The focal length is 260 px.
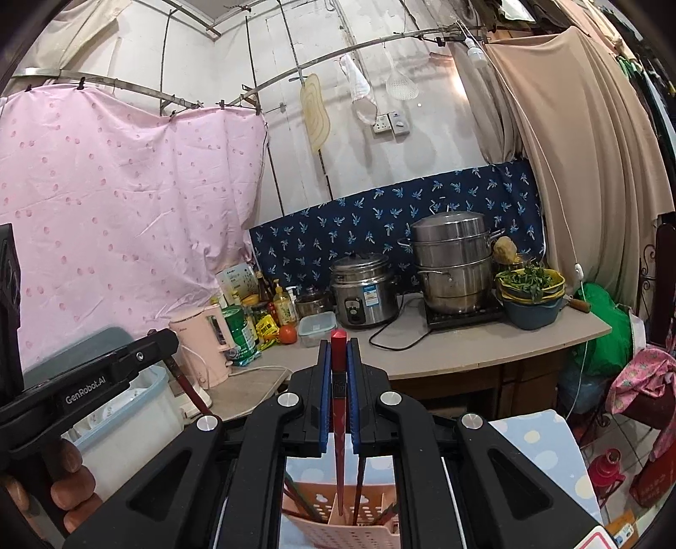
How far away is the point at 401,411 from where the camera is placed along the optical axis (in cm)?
6.7

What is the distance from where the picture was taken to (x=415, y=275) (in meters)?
1.212

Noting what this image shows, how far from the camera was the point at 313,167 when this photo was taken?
4.150 ft

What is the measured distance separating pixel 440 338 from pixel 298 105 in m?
1.334

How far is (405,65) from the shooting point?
987mm

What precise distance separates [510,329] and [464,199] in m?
0.610

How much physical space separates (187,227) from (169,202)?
5.69 inches

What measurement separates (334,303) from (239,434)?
1.181 meters

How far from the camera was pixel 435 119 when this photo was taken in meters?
1.052

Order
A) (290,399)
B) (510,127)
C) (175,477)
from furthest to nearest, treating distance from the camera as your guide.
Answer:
(510,127)
(290,399)
(175,477)

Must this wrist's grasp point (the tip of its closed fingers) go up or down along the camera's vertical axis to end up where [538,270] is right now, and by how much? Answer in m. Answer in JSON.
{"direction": "up", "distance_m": 0.076}

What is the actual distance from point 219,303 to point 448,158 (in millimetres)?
1267

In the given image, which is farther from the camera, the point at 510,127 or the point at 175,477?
the point at 510,127

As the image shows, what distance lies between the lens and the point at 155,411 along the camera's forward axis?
40.3 centimetres

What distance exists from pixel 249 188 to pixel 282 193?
184 millimetres

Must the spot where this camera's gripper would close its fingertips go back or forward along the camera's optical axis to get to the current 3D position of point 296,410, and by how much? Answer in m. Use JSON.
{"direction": "back", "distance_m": 0.058}

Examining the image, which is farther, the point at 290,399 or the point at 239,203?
the point at 239,203

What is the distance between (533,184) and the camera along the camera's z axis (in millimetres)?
863

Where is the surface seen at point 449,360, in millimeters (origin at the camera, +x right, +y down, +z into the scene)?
(304, 213, 657)

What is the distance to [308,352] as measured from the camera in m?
0.921

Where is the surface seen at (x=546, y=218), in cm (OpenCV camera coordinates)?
(87.6, -27.9, 82.7)

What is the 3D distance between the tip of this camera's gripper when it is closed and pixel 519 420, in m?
0.521

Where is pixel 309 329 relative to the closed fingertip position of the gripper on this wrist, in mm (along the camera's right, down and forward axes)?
(-111, 131, 827)

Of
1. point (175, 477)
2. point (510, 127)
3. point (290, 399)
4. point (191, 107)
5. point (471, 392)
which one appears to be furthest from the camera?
point (191, 107)

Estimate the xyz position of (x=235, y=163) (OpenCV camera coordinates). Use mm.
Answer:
(-517, -600, 1135)

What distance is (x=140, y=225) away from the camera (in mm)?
683
